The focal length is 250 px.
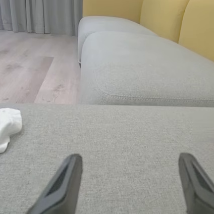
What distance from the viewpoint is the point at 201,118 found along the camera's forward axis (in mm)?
406

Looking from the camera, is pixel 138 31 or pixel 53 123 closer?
pixel 53 123

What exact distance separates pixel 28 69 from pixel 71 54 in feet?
2.313

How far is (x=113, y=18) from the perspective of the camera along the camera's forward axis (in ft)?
8.162

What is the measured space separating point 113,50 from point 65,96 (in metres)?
0.608

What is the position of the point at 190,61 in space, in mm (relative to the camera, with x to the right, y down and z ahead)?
(314, -169, 930)

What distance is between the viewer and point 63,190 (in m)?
0.081

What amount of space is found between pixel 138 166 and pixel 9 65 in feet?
6.384

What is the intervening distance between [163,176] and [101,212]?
8.2cm

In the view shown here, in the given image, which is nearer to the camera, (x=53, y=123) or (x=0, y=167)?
(x=0, y=167)

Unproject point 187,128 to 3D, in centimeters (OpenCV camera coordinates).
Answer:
(12.0, 3.2, 36.1)

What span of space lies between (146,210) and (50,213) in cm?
15.9

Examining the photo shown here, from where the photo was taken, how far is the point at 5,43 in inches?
111.02

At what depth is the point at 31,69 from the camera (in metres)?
1.986

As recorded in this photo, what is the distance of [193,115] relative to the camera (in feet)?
1.379

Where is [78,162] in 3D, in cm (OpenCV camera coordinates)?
(-1.1, 2.2, 9.8)

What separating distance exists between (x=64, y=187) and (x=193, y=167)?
49 mm

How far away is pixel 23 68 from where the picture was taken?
6.461 feet

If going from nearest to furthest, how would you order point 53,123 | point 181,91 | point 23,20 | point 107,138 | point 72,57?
point 107,138, point 53,123, point 181,91, point 72,57, point 23,20

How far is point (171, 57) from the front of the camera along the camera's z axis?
0.953 meters

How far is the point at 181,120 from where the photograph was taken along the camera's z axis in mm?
389

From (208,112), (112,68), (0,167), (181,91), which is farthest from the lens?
(112,68)

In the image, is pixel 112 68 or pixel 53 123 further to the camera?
pixel 112 68
